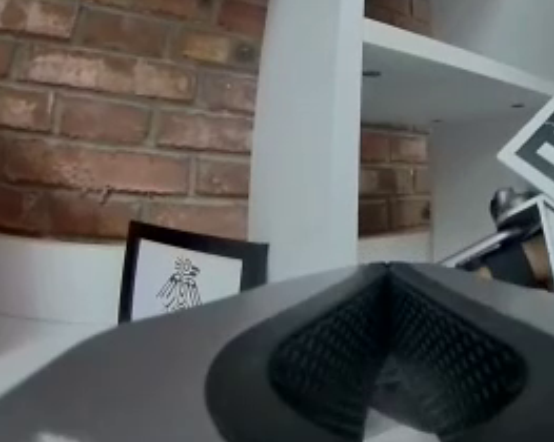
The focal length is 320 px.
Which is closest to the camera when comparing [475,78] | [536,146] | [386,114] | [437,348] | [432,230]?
[437,348]

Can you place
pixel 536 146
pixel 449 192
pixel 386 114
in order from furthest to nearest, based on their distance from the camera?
1. pixel 449 192
2. pixel 386 114
3. pixel 536 146

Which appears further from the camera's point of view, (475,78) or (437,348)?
(475,78)

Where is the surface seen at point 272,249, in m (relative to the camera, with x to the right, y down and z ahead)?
(-0.004, 0.023, 0.276)

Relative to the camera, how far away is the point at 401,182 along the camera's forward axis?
53.6 centimetres

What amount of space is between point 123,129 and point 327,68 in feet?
1.105

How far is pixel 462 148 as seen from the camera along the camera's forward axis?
37.6 cm

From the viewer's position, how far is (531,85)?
189 mm

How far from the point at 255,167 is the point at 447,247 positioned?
0.962ft

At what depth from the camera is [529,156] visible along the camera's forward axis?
0.118 metres

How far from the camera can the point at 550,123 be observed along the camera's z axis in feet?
0.377

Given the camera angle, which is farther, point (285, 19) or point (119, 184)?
point (119, 184)

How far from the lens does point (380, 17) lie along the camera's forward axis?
1.571ft

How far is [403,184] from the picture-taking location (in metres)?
0.538

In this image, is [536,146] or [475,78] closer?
[536,146]

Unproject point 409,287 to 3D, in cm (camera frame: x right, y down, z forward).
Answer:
(4.0, 2.3, 9.8)

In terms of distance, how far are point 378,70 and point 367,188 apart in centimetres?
33.7

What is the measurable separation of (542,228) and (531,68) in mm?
272

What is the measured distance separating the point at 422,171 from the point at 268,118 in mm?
376

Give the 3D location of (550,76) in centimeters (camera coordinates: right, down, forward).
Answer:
(28.5, -13.8, 22.7)

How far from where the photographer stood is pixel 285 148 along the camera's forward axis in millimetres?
240

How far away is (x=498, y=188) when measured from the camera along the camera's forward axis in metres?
0.326

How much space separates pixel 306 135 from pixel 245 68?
299 millimetres
